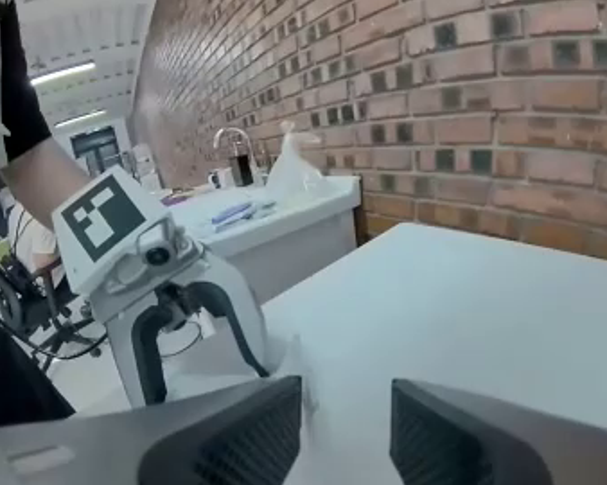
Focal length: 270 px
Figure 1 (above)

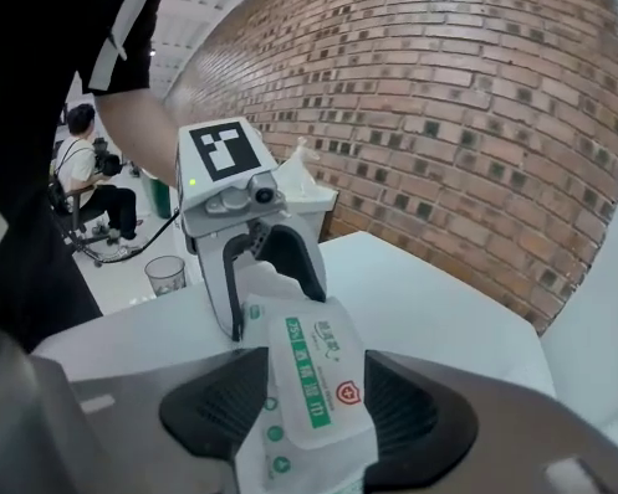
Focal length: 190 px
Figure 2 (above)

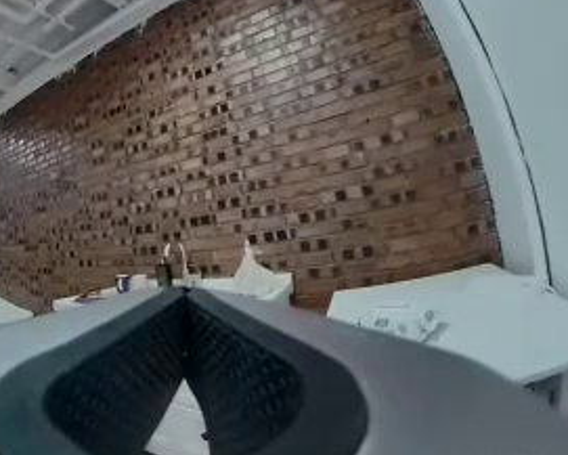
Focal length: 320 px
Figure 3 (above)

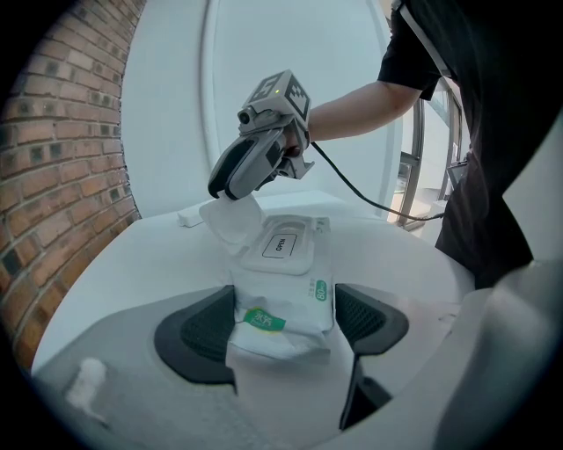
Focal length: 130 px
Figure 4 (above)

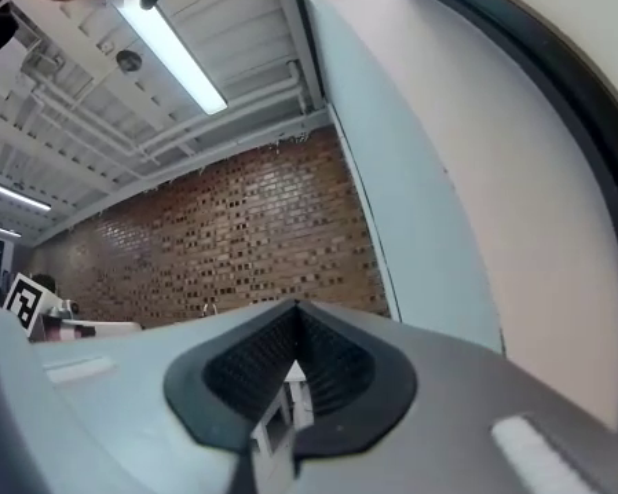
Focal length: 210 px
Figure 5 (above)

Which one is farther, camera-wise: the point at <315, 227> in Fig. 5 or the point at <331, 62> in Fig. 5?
The point at <315, 227> in Fig. 5.

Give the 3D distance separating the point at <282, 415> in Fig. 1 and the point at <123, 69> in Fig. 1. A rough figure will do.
Roughly 597 centimeters.

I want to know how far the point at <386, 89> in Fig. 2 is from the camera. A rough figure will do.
Roughly 50 centimeters.

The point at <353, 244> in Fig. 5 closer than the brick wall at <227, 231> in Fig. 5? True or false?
True.

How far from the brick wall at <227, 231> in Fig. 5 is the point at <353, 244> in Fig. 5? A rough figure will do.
Roughly 112 centimeters.

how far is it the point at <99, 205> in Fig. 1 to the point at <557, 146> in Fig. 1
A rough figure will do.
Roughly 58 centimeters.

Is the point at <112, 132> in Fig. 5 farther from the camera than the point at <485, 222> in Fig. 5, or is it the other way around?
The point at <112, 132> in Fig. 5.

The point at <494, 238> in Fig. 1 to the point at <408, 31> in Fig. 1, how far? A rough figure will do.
Roughly 46 centimeters.

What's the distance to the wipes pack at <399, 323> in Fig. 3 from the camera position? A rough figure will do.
Roughly 78 centimeters.

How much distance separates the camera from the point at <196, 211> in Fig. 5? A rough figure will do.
Roughly 197 centimeters.

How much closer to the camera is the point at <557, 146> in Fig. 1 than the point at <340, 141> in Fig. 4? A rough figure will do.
22 centimeters.

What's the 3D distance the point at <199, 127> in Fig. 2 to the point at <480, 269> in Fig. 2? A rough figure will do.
Roughly 67 centimeters.

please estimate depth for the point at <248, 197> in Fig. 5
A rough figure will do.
Roughly 186 centimeters.

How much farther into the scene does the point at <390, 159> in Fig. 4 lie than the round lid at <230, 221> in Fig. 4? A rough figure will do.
Roughly 45 centimeters.

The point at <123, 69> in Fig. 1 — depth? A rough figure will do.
Roughly 401 centimeters.

